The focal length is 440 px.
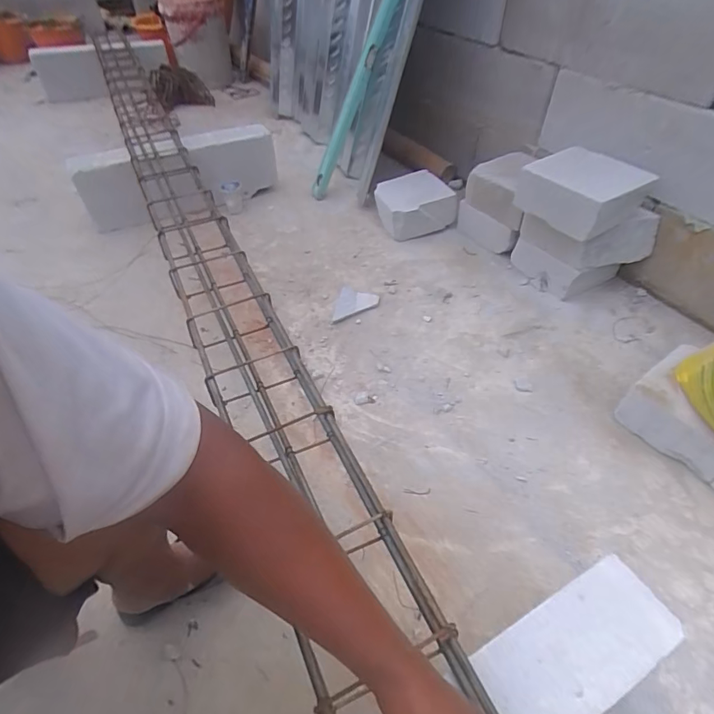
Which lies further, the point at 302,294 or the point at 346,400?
the point at 302,294

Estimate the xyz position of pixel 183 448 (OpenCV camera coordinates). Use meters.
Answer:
(-0.110, 0.058, 0.281)

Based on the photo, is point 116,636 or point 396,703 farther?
point 116,636

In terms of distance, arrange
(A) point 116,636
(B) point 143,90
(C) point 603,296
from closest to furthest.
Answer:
(A) point 116,636, (C) point 603,296, (B) point 143,90

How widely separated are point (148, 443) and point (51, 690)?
0.64m

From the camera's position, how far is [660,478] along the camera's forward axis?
834 mm

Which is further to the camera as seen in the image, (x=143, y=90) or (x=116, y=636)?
(x=143, y=90)

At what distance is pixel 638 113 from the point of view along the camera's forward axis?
1029mm

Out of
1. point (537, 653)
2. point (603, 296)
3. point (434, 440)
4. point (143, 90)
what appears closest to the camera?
point (537, 653)

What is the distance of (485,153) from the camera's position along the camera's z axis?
1.73 metres

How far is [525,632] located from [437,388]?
1.878 ft

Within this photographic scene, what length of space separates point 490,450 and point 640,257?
0.71 meters

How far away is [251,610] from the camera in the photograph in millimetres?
695

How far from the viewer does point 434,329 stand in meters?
1.15

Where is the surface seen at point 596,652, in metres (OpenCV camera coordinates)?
(0.254, 0.313, 0.471)

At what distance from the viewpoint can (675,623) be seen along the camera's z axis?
49.2cm

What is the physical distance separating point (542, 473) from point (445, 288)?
23.75 inches

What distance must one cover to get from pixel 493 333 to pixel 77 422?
1035 mm

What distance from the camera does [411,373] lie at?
105.2cm

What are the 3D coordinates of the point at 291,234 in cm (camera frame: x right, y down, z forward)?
(-24.0, -45.0, 163.0)

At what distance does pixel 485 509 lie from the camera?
815 mm

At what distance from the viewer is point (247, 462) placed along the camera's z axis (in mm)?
307

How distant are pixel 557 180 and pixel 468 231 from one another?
1.291 feet
